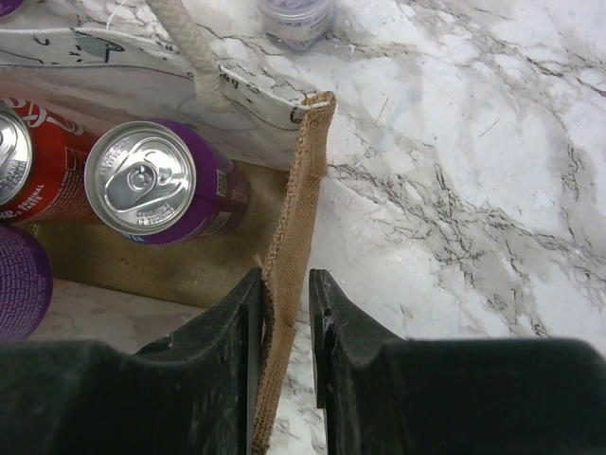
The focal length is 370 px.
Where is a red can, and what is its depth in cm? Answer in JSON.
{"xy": [20, 160], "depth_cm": 17.5}
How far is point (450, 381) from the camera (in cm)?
3.2
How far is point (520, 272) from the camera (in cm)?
28.5
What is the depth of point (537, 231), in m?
0.284
